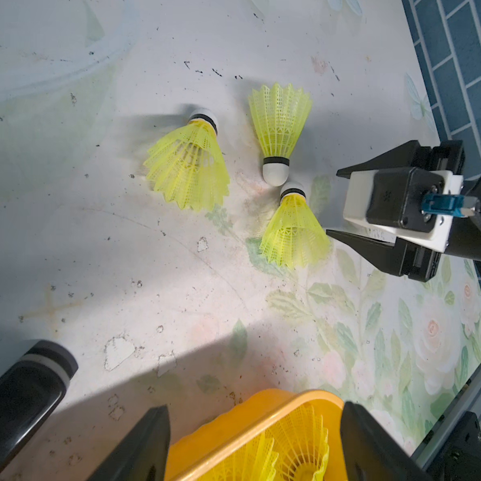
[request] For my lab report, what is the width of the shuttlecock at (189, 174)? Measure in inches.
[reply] 2 inches
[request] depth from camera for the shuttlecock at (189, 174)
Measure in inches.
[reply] 9 inches
